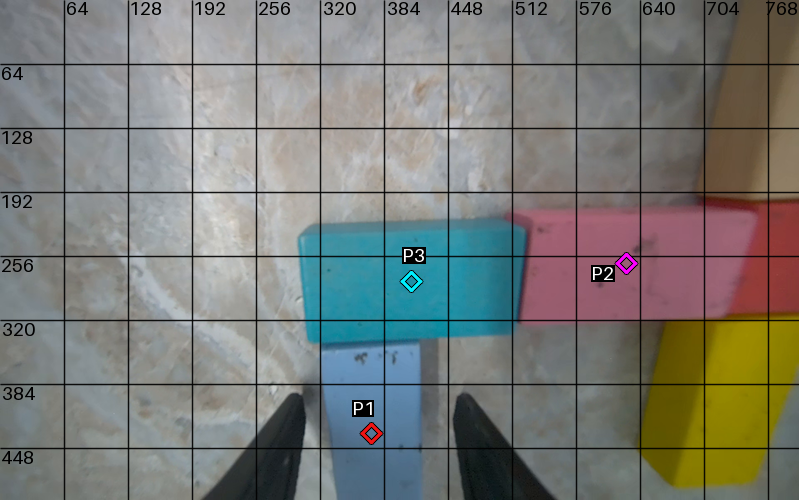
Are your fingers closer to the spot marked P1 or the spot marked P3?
the spot marked P1
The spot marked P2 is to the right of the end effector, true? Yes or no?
yes
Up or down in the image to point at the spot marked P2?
up
